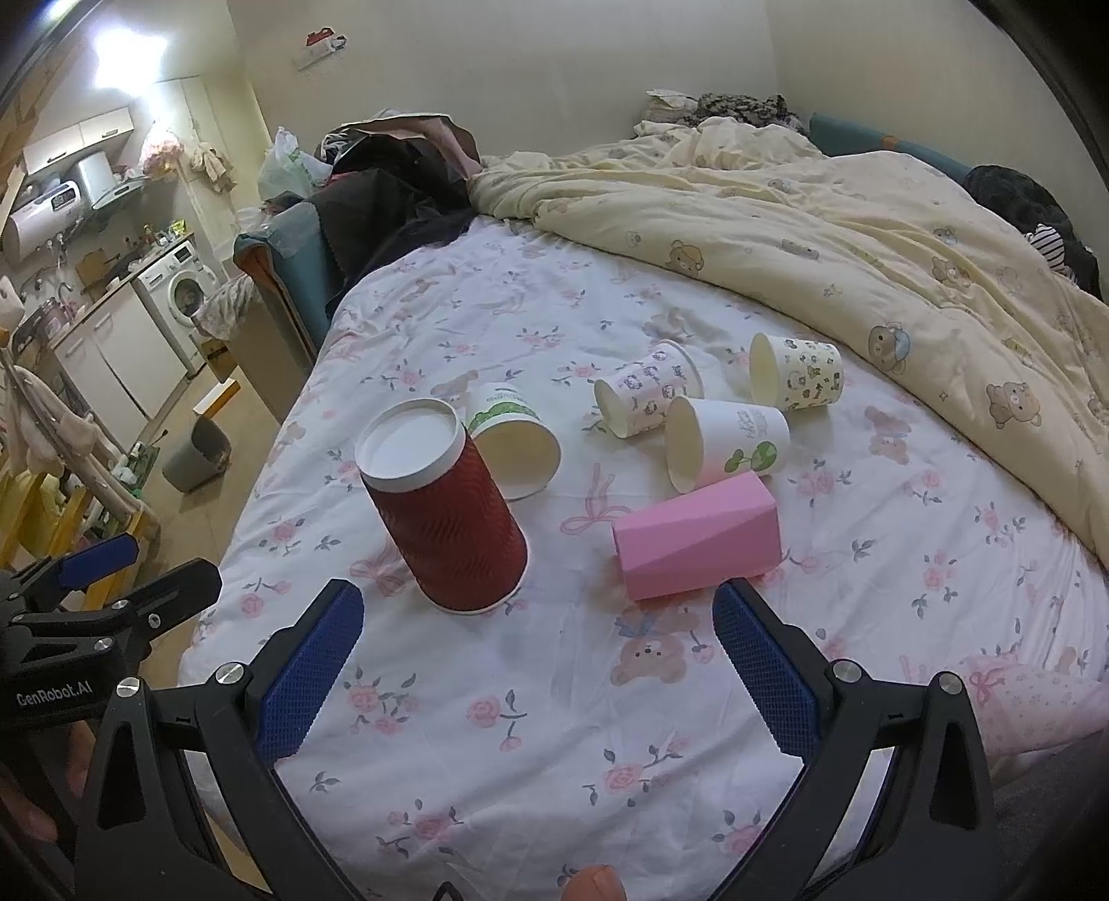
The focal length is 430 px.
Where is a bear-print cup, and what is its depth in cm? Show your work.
Pixel: (633, 398)
Edge pixels: (631, 363), (665, 419)
Size in the image = √((665 − 631)² + (419 − 363)²) = 66 px
Physical size ≈ 5.2 cm
Distance from the camera = focal length × physical size ÷ size in the image = 430 × 5.2 ÷ 66 = 33.9 cm
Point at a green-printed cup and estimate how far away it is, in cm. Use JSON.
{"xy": [521, 452], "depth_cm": 31.3}
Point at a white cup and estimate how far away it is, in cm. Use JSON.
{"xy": [795, 373], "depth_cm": 28.6}
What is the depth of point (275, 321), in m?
0.574
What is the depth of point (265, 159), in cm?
83.6
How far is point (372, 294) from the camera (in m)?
0.629
